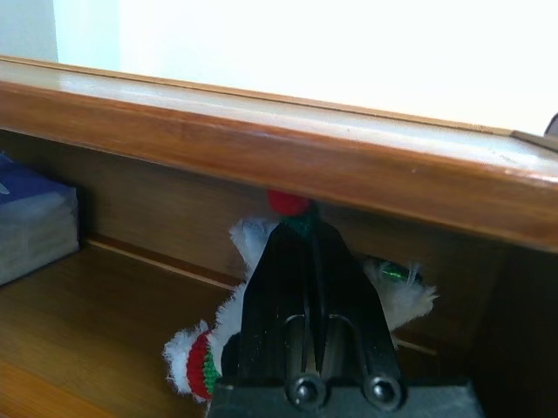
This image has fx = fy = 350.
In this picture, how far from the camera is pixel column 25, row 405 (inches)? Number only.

7

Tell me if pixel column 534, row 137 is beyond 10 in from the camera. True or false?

False.

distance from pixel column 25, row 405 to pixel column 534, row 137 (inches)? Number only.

11

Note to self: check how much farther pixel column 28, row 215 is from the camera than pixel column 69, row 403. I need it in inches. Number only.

3

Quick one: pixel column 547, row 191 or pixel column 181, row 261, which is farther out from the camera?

pixel column 181, row 261

